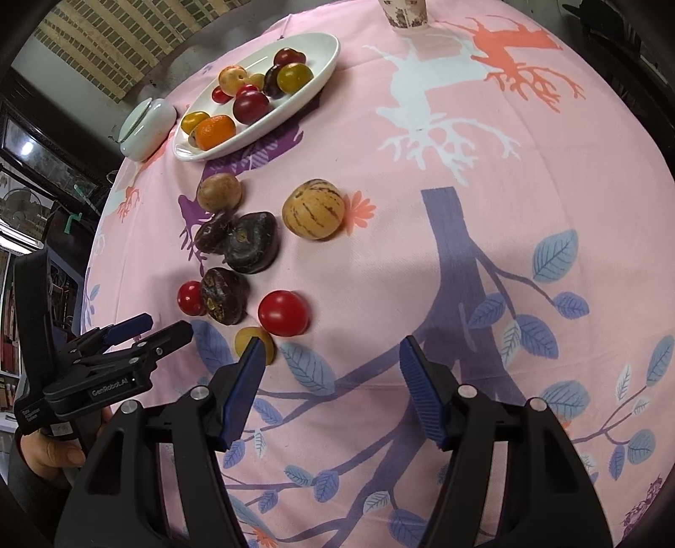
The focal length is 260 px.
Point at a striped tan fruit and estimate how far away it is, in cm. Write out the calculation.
Pixel: (312, 212)
Edge pixels: (293, 232), (336, 188)
Size in the image = √((336 − 293)² + (232 − 188)²) = 62 px
Real size ≈ 4.0 cm
Depth = focal length × real size / size in the image = 260 × 4.0 / 62 = 16.8 cm
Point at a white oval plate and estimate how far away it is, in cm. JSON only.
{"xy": [317, 54], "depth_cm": 24.9}
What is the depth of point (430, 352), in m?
0.138
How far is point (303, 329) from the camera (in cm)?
16.2
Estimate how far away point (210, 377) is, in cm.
19.0
